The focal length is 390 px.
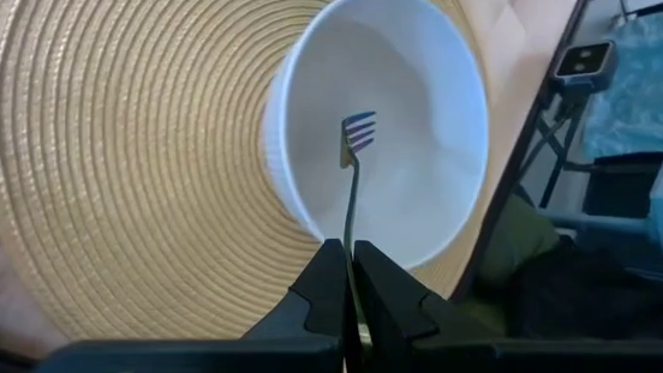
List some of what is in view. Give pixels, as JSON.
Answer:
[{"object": "fork", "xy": [353, 161]}]

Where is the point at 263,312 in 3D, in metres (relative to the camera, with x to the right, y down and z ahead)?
(-0.045, 0.084, 0.256)

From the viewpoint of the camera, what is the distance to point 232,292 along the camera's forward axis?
24.3cm

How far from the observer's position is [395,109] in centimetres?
28.0

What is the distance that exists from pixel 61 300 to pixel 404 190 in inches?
8.41

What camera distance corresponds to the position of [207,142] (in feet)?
0.746

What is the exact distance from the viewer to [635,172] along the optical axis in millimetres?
2329

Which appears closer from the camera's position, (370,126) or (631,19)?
(370,126)

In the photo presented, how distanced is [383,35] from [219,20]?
3.94 inches

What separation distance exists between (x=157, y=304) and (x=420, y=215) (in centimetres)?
17.1

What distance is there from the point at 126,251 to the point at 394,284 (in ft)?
0.591

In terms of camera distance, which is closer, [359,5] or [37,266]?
[37,266]

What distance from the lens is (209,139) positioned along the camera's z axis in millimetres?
228

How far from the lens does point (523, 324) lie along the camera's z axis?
76.3 centimetres

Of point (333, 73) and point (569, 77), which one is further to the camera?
point (569, 77)

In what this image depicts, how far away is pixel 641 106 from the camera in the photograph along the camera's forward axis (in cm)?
235.2

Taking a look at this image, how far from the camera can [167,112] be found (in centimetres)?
21.4

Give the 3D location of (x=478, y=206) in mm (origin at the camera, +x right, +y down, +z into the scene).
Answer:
(141, 20, 377)
